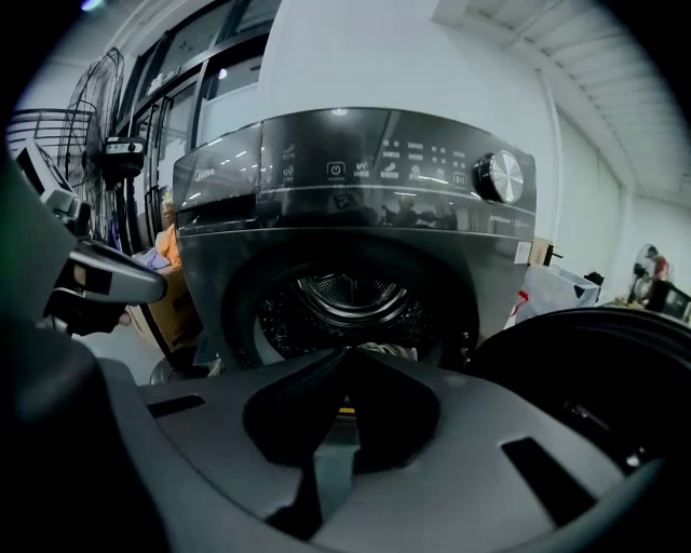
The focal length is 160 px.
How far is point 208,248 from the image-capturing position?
0.191 m

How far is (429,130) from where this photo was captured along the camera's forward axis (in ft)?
0.421

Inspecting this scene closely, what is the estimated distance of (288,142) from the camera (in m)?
0.141

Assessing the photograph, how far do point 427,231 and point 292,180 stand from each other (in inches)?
5.99

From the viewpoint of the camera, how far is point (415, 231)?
0.530 ft

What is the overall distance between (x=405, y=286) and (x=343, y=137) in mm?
183

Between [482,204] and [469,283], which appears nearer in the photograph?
[482,204]

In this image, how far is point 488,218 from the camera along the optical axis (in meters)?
0.152

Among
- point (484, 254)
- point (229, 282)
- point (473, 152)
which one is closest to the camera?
point (473, 152)

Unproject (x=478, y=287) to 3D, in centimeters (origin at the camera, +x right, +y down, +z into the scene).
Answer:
(17.6, 2.2, 18.3)

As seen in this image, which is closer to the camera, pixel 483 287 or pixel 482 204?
pixel 482 204

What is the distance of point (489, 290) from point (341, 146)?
25.8cm

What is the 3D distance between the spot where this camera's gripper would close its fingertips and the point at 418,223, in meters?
0.141

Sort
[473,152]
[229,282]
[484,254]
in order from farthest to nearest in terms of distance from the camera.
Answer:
[229,282] → [484,254] → [473,152]

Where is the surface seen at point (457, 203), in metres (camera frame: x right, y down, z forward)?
(0.119, -0.073, 0.149)

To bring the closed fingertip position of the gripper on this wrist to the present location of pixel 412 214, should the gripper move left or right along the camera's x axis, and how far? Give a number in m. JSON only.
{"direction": "right", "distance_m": 0.075}

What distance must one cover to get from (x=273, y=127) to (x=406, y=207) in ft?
0.562

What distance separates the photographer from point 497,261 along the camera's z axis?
0.553 ft

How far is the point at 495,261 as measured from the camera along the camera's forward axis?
6.65 inches

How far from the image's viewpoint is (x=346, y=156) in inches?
5.68

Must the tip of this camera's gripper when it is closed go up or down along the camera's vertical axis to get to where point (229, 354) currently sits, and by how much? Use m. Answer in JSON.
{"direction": "down", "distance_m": 0.117}

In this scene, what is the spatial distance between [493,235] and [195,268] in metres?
0.426

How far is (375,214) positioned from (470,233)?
11.4 cm

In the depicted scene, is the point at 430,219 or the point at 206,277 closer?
the point at 430,219

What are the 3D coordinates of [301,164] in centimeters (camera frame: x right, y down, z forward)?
(-4.7, -11.1, 14.9)

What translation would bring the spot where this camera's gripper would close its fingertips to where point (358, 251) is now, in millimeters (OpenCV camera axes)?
(20, -75, 71)

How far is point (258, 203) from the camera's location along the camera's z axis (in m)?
0.165
